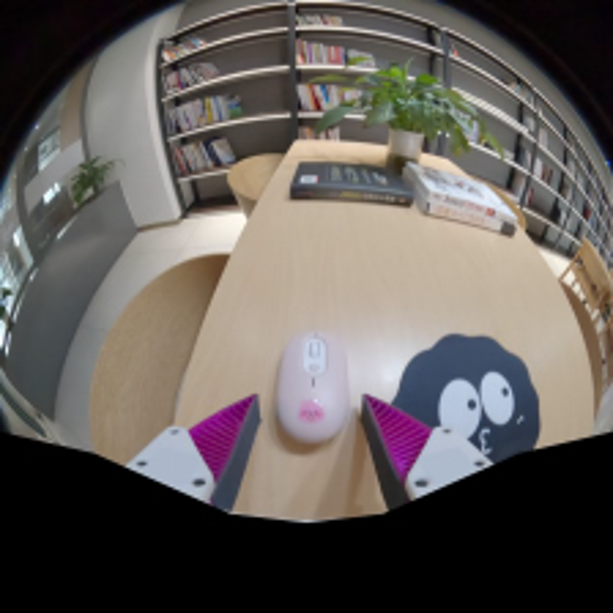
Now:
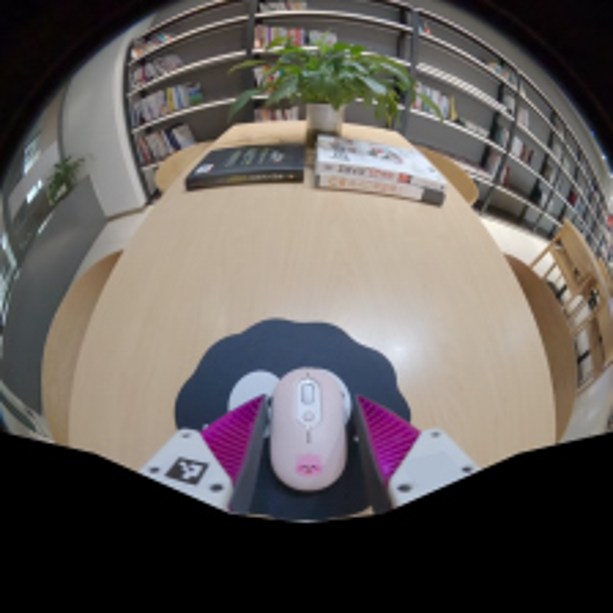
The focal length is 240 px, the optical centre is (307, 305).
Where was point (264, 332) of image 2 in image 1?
[447, 346]
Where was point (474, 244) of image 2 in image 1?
[539, 271]
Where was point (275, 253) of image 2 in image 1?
[424, 273]
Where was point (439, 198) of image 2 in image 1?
[510, 230]
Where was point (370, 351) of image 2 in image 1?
[513, 356]
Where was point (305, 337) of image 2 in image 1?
[476, 349]
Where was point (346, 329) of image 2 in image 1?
[495, 341]
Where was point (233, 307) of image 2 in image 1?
[412, 324]
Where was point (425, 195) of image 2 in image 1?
[503, 227]
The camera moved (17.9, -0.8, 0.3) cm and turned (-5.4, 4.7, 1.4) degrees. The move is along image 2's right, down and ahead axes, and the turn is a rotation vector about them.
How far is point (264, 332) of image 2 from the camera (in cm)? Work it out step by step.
In image 1: (447, 346)
Lens distortion: too large to triangulate
Estimated depth ≈ 23.9 cm
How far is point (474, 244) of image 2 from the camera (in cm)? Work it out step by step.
In image 1: (539, 271)
Lens distortion: too large to triangulate
Estimated depth ≈ 34.9 cm
